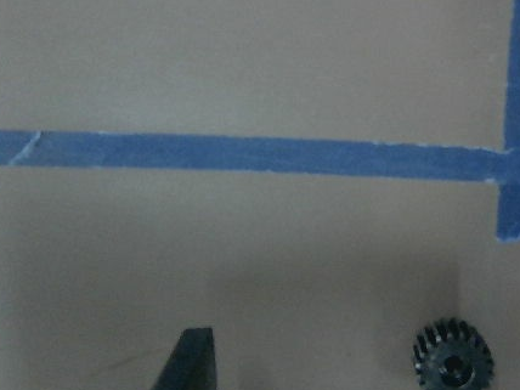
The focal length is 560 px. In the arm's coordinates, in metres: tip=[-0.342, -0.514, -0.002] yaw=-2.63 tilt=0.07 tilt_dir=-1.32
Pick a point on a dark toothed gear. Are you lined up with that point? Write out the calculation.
Dark toothed gear: at (451, 356)
Spot straight below the gripper: (377, 333)
Error right in the image ≈ 0.020 m
Error up in the image ≈ -0.005 m
Image right, in the arm's axes = (cos(yaw), sin(yaw)) = (cos(-2.63), sin(-2.63)) = (-0.872, -0.490)
Image up, in the arm's axes = (-sin(yaw), cos(yaw)) = (0.490, -0.872)
Move = error right × image right + error up × image up = 0.020 × (-0.872, -0.490) + (-0.005) × (0.490, -0.872) = (-0.020, -0.005) m
New position = tip + move = (-0.342, -0.514) + (-0.020, -0.005) = (-0.362, -0.519) m
Length of the move = √((-0.020)² + (-0.005)²) = 0.021 m
Lined up (within 0.02 m)? 0.021 ≥ 0.02, so no
